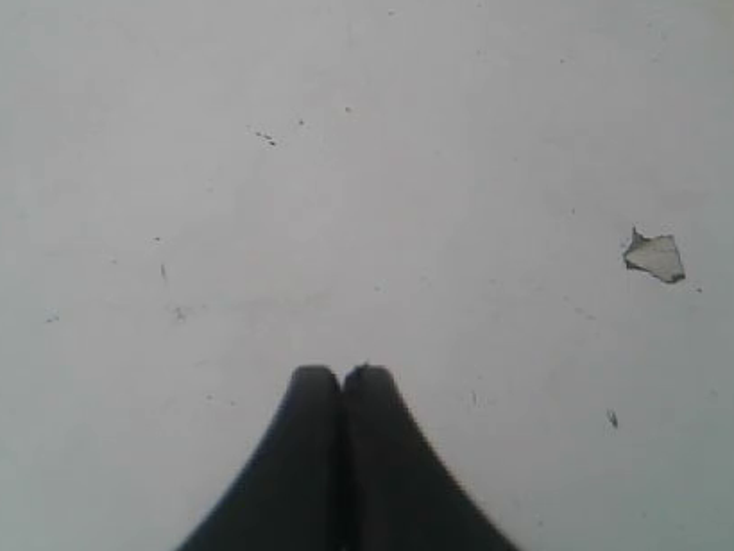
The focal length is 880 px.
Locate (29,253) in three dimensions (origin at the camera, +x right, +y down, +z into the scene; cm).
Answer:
(-10.0, -0.7, 25.8)

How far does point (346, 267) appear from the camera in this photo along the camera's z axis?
276mm

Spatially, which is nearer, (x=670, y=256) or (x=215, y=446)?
(x=215, y=446)

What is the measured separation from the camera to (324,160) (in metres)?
0.30

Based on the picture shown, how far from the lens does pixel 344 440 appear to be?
0.314ft

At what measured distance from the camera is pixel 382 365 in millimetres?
256

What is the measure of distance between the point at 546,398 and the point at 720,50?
0.676ft

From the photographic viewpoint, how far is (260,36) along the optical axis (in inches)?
13.31

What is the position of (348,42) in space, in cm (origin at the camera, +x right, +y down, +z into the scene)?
(-0.7, -9.3, 34.6)

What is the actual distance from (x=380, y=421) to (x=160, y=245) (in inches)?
7.17

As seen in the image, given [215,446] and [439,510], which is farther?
[215,446]

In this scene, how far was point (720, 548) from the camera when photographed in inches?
9.54

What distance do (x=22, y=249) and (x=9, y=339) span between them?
3.1 cm

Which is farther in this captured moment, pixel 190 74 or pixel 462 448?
pixel 190 74

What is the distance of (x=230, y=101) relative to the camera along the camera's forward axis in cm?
31.4

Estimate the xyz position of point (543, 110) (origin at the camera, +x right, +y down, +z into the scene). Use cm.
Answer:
(6.8, -6.4, 34.0)

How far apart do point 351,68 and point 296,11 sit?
4.0cm

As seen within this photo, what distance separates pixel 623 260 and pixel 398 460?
0.22 metres

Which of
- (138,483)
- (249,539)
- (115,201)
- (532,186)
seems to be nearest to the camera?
(249,539)

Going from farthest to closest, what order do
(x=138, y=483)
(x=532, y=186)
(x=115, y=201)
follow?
(x=532, y=186), (x=115, y=201), (x=138, y=483)

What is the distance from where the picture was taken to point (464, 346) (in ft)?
0.87

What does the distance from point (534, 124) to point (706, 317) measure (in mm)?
94

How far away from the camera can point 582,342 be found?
275 millimetres
